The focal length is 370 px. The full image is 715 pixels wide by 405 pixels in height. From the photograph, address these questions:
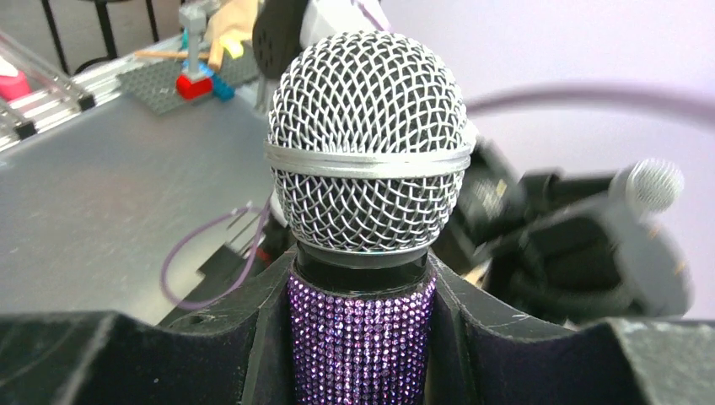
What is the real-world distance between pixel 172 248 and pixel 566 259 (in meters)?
0.572

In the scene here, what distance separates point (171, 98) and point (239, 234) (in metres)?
0.339

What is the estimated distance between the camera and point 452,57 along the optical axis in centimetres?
58.1

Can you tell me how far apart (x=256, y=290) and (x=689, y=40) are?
0.584 metres

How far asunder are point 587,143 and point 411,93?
0.600 meters

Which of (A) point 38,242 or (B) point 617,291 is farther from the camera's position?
(A) point 38,242

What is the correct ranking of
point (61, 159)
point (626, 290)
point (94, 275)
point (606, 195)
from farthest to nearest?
point (61, 159) > point (94, 275) > point (606, 195) > point (626, 290)

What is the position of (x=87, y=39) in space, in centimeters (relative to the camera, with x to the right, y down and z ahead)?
(-99.8, -60.5, 130.2)

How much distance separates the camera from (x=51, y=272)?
513mm

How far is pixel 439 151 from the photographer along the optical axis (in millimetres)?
81

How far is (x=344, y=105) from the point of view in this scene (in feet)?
0.255

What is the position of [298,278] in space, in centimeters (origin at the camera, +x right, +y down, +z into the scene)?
(-1.8, 1.9, 9.9)

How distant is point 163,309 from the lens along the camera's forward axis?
53.3cm

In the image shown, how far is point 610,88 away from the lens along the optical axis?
50.6 centimetres

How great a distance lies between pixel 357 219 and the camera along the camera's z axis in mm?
85

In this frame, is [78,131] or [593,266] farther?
[78,131]

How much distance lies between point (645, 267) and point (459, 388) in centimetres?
15.8

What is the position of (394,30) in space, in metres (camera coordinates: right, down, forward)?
(0.049, -0.289, 0.596)

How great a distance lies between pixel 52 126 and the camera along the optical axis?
63.8cm

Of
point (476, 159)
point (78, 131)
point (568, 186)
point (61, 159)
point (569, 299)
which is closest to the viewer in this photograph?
point (569, 299)

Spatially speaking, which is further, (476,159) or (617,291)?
(476,159)

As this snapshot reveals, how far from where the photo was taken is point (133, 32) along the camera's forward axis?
1.533 m

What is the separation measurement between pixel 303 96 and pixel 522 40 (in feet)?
1.785
